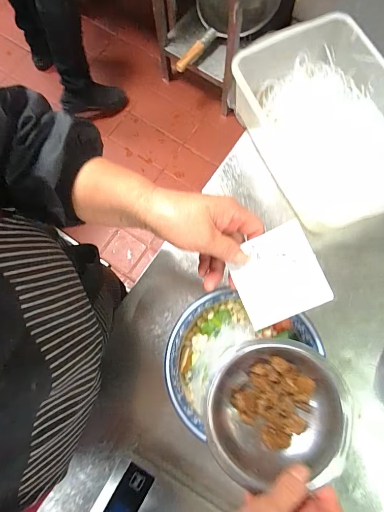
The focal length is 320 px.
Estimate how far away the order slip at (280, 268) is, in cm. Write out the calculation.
Opposite edges: (258, 236), (295, 315)
Physical span ≈ 8.2 cm
Span in the image = √((295 - 258)² + (315 - 236)²) = 87 px
Depth = focal length × physical span / span in the image = 320 × 8.2 / 87 = 30.2 cm
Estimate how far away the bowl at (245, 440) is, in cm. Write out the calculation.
Opposite edges: (263, 339), (262, 491)
Physical span ≈ 14.8 cm
Span in the image = √((263 - 262)² + (491 - 339)²) = 152 px
Depth = focal length × physical span / span in the image = 320 × 14.8 / 152 = 31.2 cm
